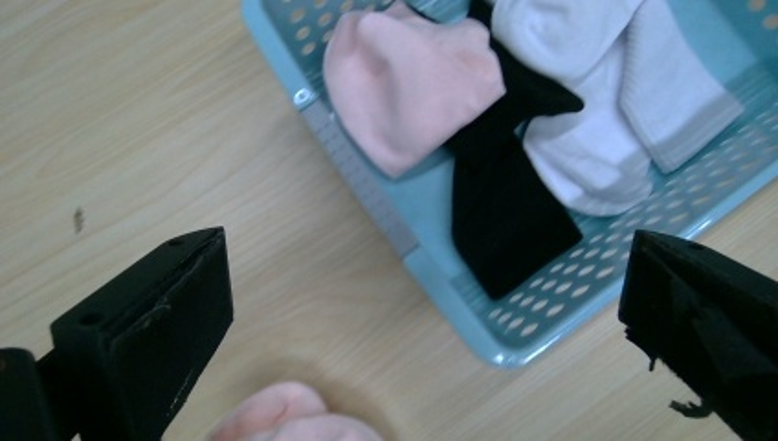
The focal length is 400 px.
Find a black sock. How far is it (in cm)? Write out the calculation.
Pixel: (500, 212)
Edges: (511, 291), (514, 60)
Size in pixels = √((514 − 511)² + (291 − 60)²) = 231 px
True size ≈ 14.1 cm
Depth = focal length × true size ÷ size in pixels = 400 × 14.1 ÷ 231 = 24.4 cm
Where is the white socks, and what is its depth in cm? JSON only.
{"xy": [595, 101], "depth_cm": 25.8}
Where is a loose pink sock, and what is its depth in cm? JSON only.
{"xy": [294, 412], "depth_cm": 22.7}
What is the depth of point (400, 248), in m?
0.172
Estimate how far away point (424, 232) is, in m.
0.252
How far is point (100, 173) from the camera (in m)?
0.254
